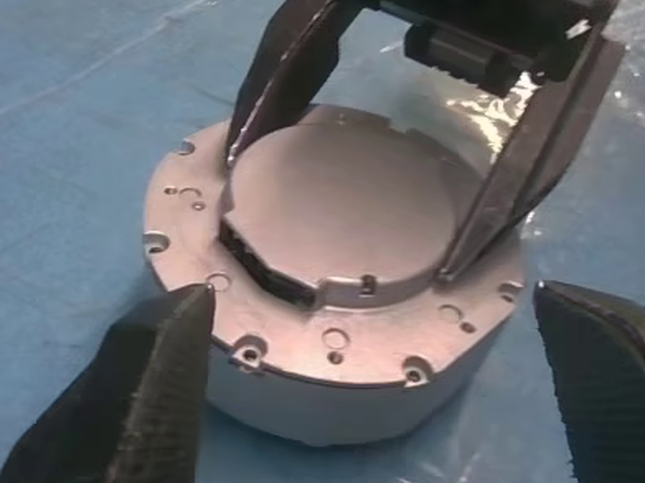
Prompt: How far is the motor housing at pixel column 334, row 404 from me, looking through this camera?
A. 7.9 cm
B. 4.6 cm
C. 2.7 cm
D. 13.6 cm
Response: D

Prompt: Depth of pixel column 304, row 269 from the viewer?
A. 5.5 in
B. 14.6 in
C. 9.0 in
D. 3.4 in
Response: A

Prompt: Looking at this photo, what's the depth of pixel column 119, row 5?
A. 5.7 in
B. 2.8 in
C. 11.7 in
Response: C

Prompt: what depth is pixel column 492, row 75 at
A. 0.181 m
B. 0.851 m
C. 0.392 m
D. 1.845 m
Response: A

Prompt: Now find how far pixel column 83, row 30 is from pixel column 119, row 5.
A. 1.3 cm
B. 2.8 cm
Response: B

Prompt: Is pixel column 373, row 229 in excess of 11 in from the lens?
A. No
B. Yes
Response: A

